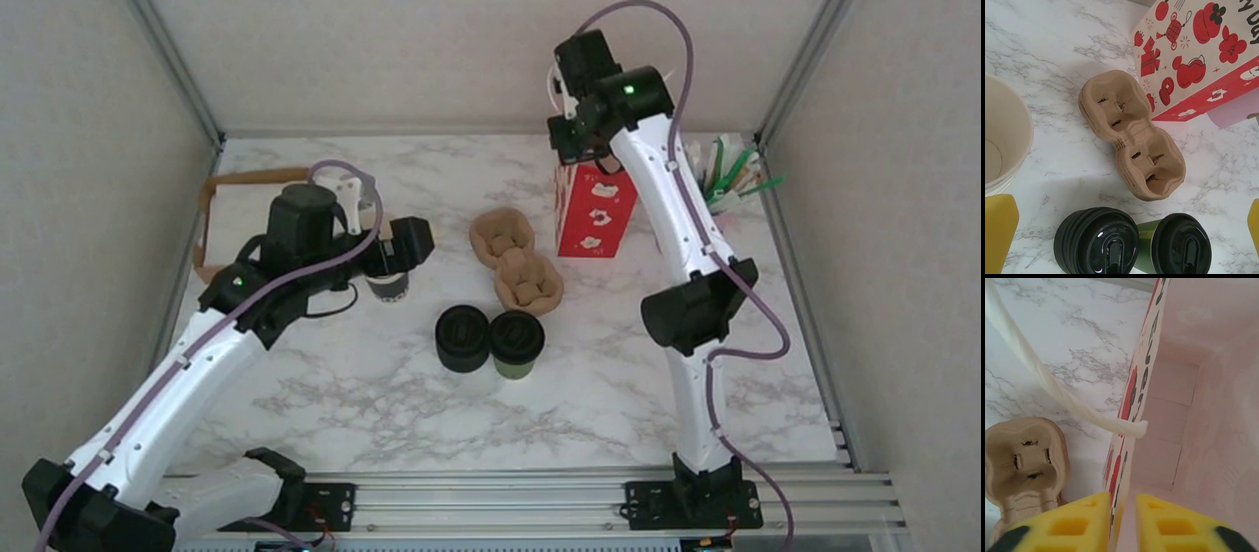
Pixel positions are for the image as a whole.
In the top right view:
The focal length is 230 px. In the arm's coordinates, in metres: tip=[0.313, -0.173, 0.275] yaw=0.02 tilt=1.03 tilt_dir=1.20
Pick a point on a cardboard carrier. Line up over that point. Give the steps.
Cardboard carrier: at (1132, 140)
Where the gripper would land: (1027, 225)
Error right in the picture ≈ 0.118 m
Error up in the picture ≈ 0.123 m
Picture right, in the arm's axes = (cos(yaw), sin(yaw)) = (cos(0.02), sin(0.02)) = (1.000, 0.020)
Picture up, in the arm's axes = (-sin(yaw), cos(yaw)) = (-0.020, 1.000)
Move = error right · picture right + error up · picture up = 0.118 · (1.000, 0.020) + 0.123 · (-0.020, 1.000) = (0.116, 0.125) m
Target = tip + move = (0.313, -0.173) + (0.116, 0.125) = (0.429, -0.048) m
Distance to move = √(0.116² + 0.125²) = 0.171 m
Already lined up (within 0.02 m)? 0.171 ≥ 0.02, so no
